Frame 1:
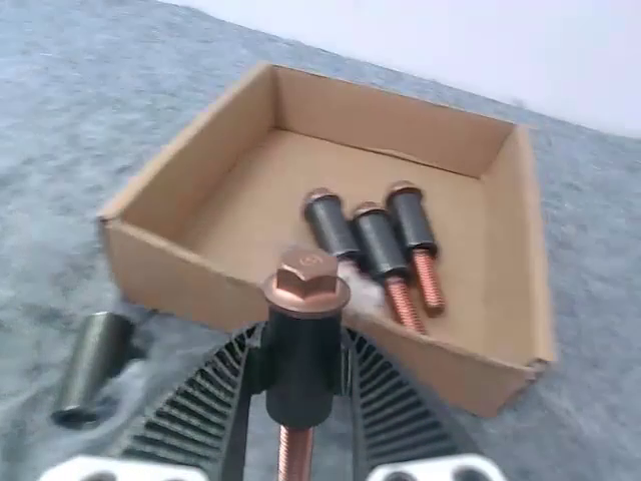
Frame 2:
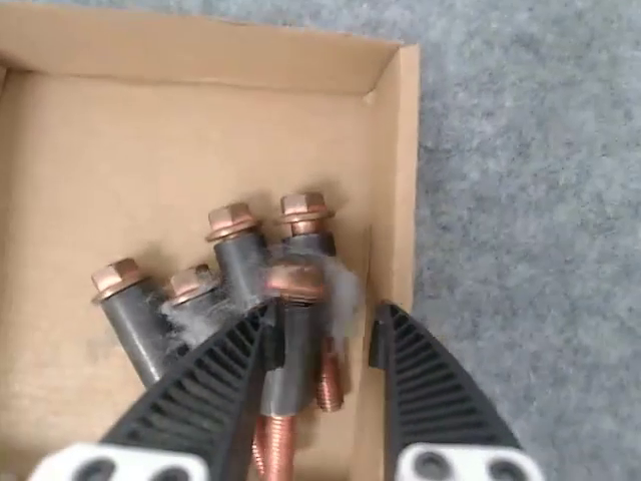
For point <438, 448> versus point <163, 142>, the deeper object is point <163, 142>.
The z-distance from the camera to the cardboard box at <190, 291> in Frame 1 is 163 millimeters.
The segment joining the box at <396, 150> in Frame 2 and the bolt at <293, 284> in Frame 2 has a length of 51 millimeters.
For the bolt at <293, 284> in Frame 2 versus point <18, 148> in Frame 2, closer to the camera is the bolt at <293, 284> in Frame 2.
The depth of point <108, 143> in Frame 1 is 255 millimeters.
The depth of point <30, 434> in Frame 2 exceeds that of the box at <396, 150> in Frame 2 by 24 millimeters.
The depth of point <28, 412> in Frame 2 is 162 millimeters.
